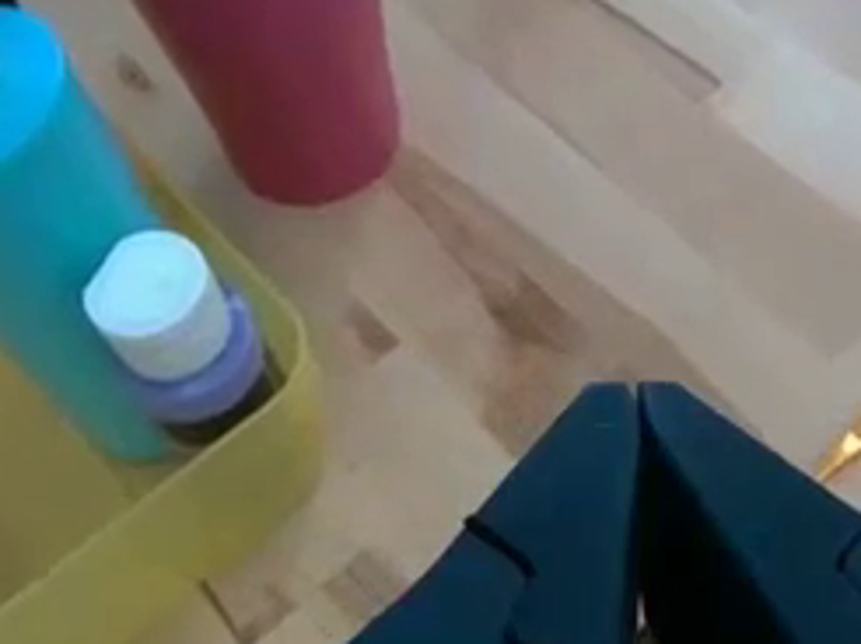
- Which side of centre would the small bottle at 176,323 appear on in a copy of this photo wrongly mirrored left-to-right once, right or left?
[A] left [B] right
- B
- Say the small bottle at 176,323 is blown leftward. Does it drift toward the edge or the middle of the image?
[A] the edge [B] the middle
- A
